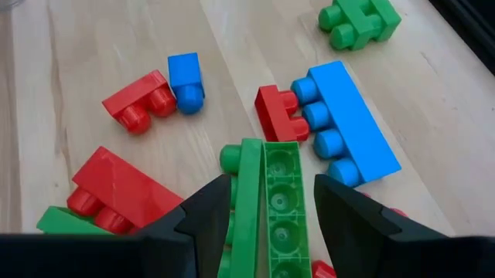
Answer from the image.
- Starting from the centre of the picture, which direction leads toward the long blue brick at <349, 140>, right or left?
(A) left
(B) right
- (B)
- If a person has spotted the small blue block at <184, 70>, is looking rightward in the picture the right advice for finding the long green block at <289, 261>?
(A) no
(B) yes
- (B)
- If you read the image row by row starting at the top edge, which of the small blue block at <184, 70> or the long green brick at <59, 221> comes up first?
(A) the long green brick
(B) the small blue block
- (B)
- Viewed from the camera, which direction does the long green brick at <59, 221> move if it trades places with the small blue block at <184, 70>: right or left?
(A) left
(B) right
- (B)
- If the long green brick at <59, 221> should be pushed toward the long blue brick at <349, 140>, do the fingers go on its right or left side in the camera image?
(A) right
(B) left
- (B)
